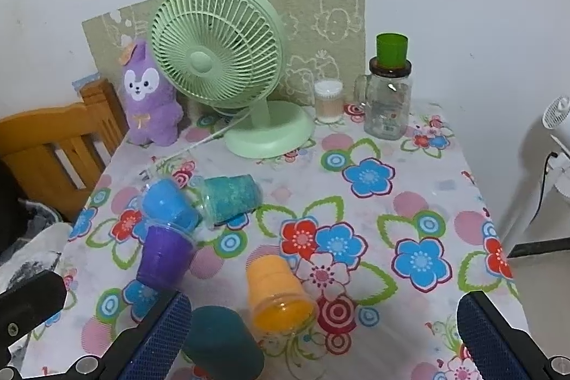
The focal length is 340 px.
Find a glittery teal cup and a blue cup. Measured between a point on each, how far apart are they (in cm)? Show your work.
Glittery teal cup: at (231, 198), depth ≈ 45.7 cm
Blue cup: at (169, 204), depth ≈ 44.5 cm
Difference in the image plane ≈ 9.3 cm
Depth difference = 45.7 − 44.5 = 1.2 cm
Total distance = √(difference in the image plane² + depth difference²) = √(9.3² + 1.2²) = 9.4 cm
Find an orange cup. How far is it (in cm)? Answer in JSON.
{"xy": [279, 293], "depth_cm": 32.9}
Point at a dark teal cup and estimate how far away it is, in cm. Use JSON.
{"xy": [223, 353], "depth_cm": 25.7}
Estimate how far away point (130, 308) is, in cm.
39.0
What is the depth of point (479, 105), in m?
0.710
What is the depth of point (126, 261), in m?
0.445
